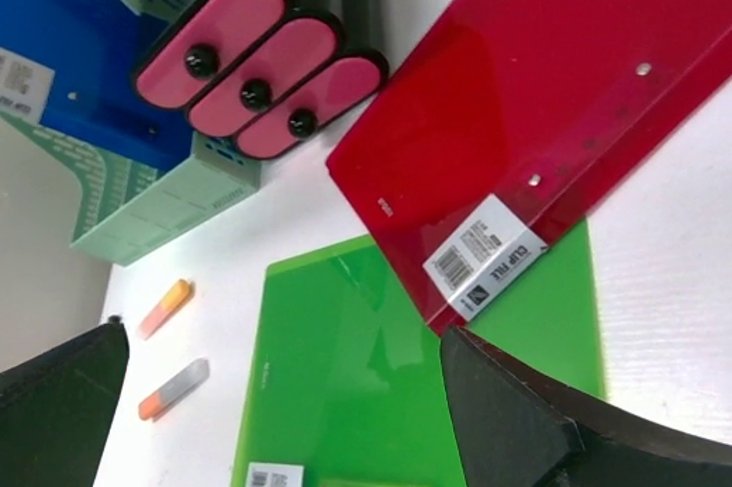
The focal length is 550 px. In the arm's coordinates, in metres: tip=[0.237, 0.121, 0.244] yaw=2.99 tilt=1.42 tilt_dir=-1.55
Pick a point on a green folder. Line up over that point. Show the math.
Green folder: at (344, 397)
Where the gripper would land: (622, 440)
Error right in the image ~ -0.193 m
Error up in the image ~ 0.056 m
Image right, in the arm's axes = (cos(yaw), sin(yaw)) = (cos(2.99), sin(2.99)) = (-0.989, 0.151)
Image up, in the arm's axes = (-sin(yaw), cos(yaw)) = (-0.151, -0.989)
Move = error right * image right + error up * image up = -0.193 * (-0.989, 0.151) + 0.056 * (-0.151, -0.989) = (0.182, -0.085) m
Target = tip + move = (0.237, 0.121) + (0.182, -0.085) = (0.419, 0.036) m
Distance to move = sqrt(0.182**2 + (-0.085)**2) = 0.201 m
Already lined up (within 0.02 m)? 0.201 >= 0.02, so no
